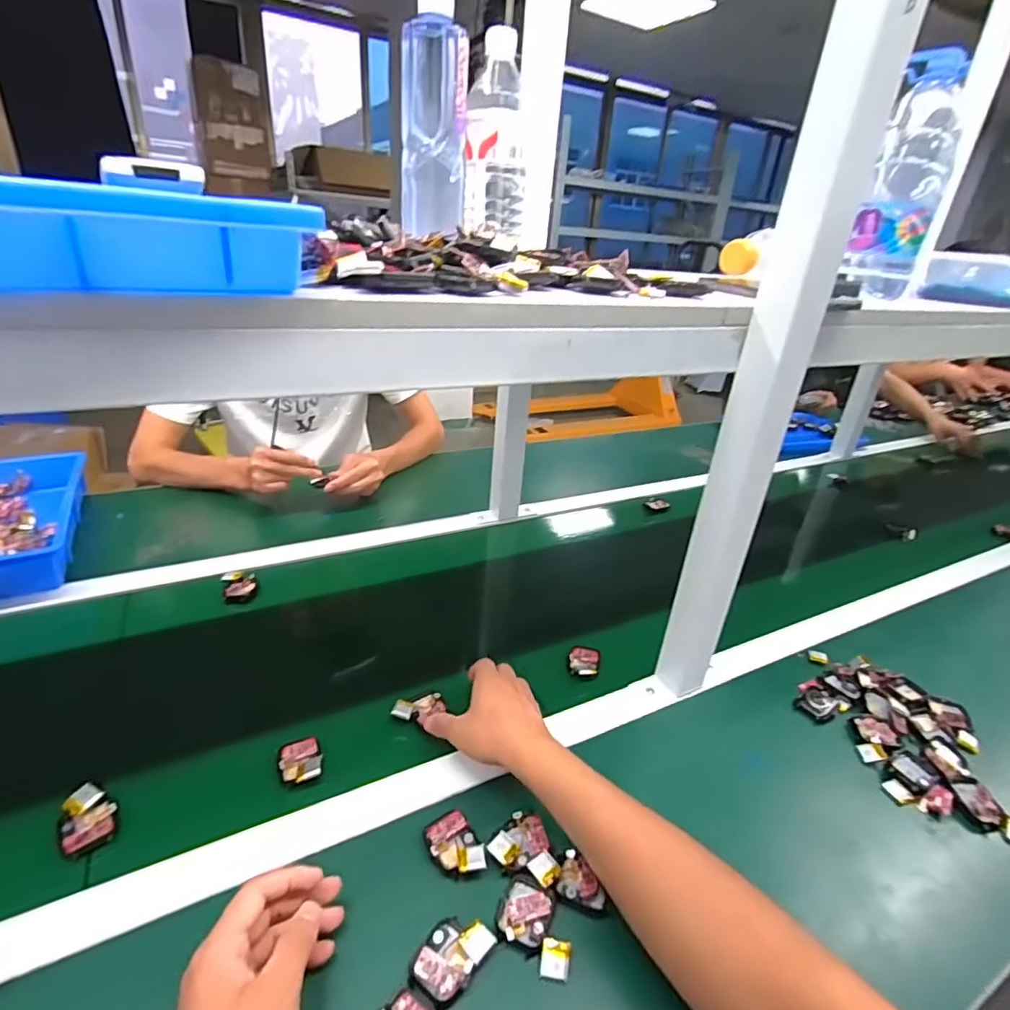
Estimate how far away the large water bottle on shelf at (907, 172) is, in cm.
63.3
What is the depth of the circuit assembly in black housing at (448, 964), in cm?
38.0
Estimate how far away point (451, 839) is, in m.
0.440
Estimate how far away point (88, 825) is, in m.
0.435
